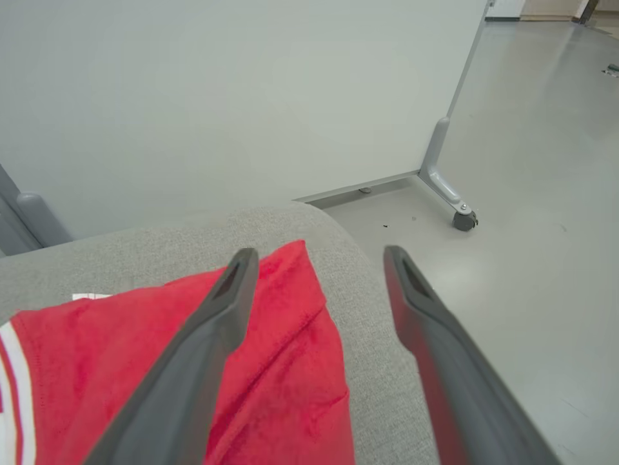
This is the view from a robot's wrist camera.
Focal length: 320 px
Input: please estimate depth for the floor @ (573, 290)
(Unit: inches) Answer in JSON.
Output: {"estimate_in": 28.3}
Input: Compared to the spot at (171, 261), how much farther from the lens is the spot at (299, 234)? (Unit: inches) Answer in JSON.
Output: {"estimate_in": 2.2}
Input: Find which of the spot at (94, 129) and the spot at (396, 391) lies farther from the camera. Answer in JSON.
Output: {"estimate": "spot at (94, 129)"}
